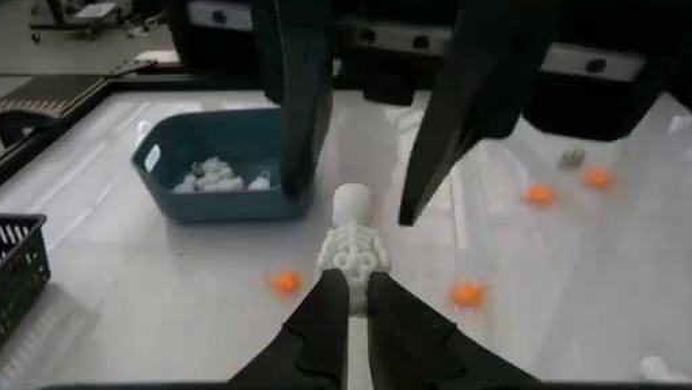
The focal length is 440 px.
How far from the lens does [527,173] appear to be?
0.414 meters

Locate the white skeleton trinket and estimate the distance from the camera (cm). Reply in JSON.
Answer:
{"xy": [352, 249], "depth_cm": 11.4}

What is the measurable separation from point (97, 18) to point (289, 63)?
452.3cm

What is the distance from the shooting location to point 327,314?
7.9 cm

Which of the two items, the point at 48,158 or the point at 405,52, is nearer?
the point at 405,52

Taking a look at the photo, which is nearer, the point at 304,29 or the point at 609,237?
the point at 304,29

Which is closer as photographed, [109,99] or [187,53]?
[187,53]

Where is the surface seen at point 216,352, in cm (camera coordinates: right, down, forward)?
(-8.2, 9.9, 26.8)

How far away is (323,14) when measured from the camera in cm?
14.2

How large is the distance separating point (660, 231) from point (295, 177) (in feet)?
1.116

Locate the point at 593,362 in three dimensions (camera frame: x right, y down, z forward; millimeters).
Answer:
(142, 96, 257)

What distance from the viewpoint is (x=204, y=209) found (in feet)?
1.173

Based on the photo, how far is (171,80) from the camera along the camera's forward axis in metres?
0.603

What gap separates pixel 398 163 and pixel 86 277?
291 millimetres

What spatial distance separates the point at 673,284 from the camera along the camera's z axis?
11.94 inches

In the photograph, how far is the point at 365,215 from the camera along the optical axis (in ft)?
0.402

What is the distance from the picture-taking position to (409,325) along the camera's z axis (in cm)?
7.6

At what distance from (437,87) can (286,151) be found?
0.048 metres
